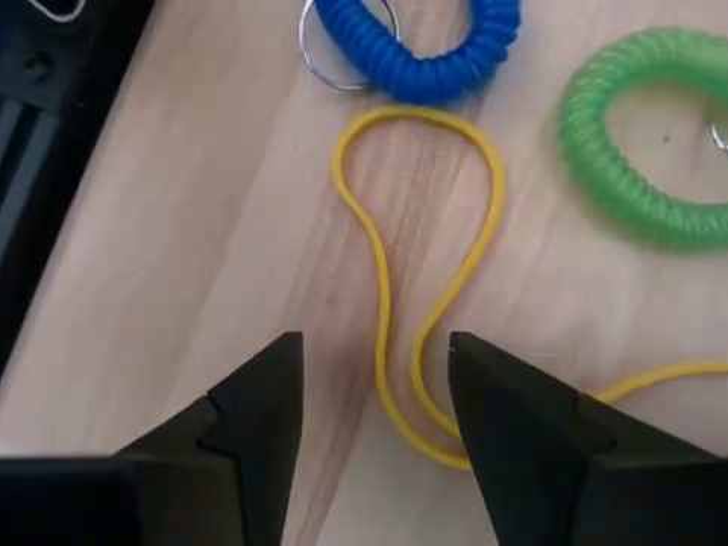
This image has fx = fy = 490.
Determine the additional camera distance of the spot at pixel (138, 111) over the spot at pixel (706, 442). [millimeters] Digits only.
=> 24
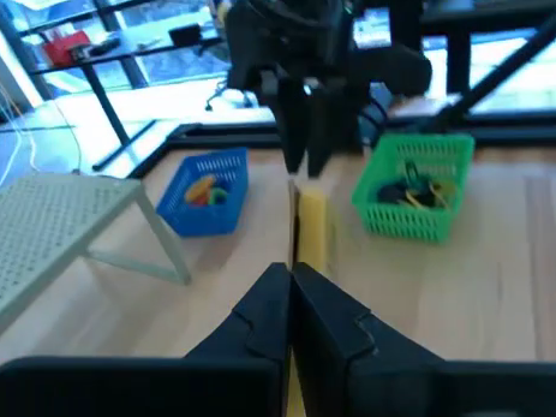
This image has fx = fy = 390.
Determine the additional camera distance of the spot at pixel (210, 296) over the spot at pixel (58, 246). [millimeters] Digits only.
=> 120
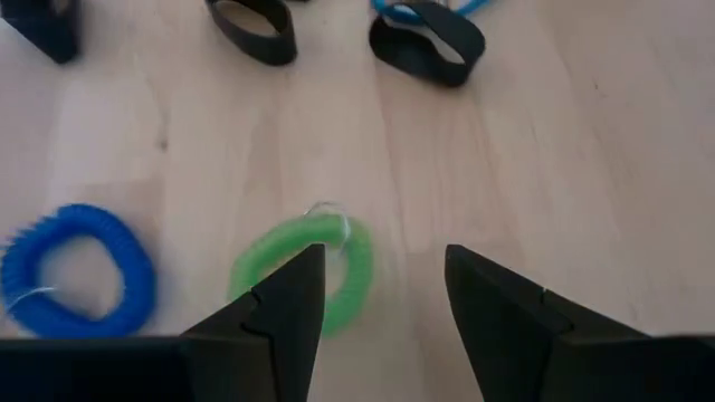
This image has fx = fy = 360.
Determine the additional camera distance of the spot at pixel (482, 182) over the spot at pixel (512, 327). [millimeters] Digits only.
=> 83
